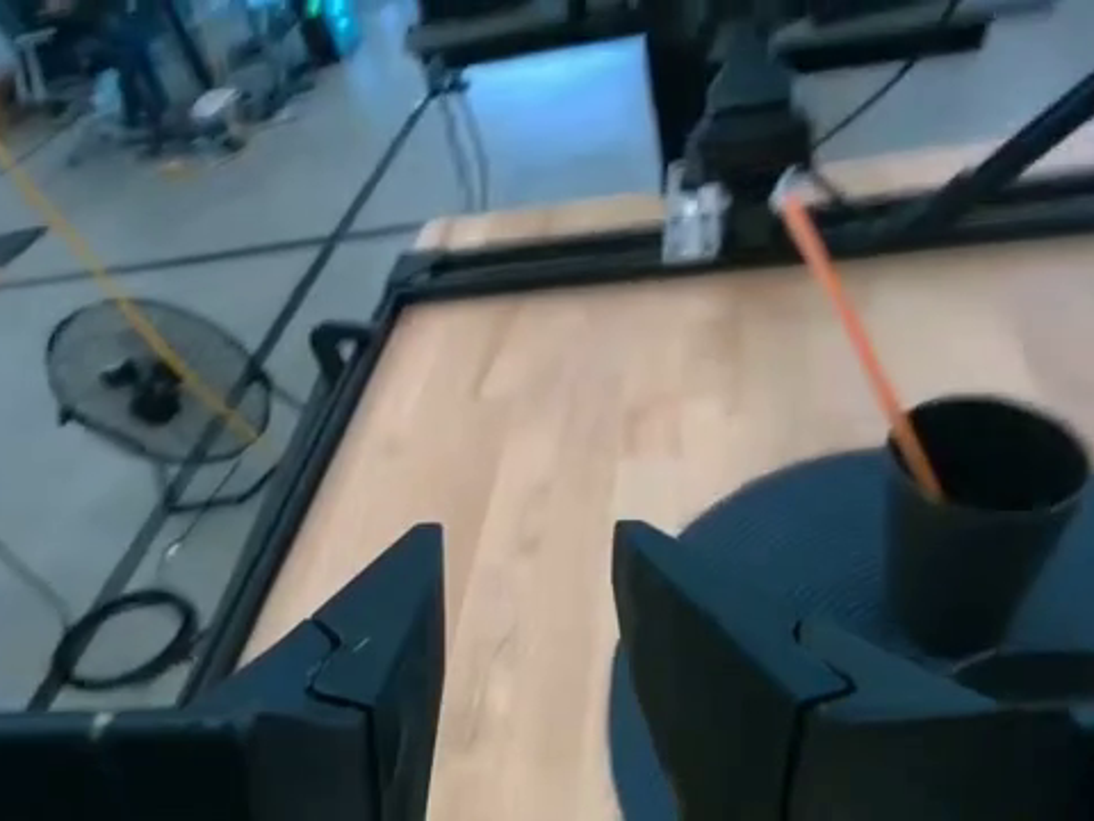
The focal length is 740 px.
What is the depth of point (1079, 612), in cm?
38.9
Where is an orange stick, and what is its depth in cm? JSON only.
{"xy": [908, 452], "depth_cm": 34.0}
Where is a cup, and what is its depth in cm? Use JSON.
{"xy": [974, 539], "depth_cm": 31.7}
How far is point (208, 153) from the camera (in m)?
4.47
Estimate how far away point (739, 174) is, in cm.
65.5
